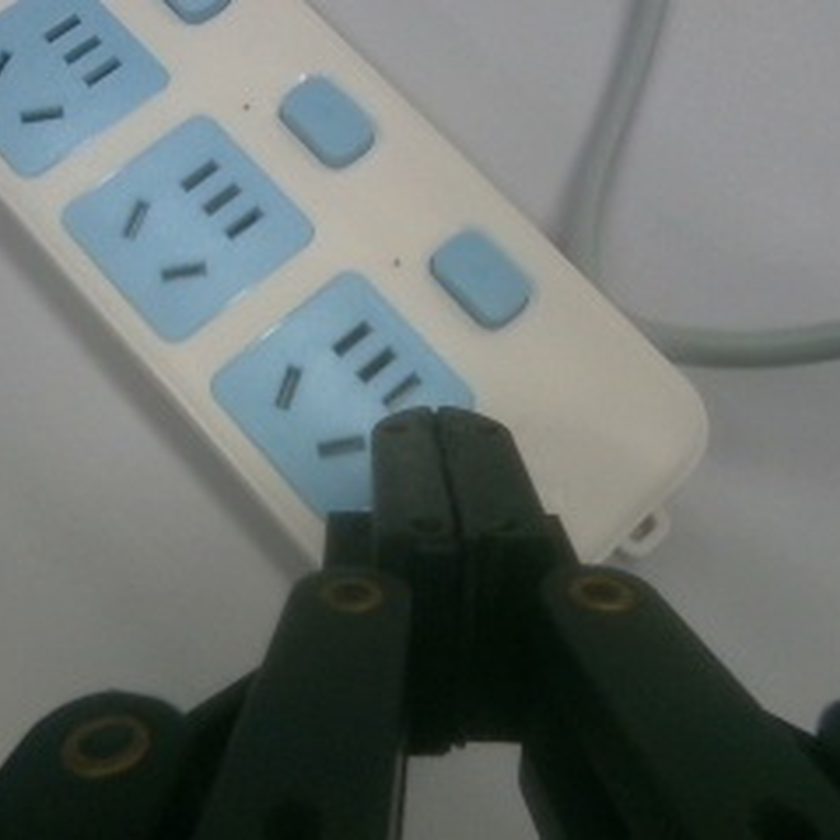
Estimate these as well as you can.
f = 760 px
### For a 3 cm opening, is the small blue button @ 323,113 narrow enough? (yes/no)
yes

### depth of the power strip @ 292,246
13.8 cm, roughly.

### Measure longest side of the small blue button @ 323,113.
I make the small blue button @ 323,113 about 1.9 cm.

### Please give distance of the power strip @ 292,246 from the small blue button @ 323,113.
approx 2.8 cm

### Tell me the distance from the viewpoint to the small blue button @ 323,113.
That's 14.4 cm.

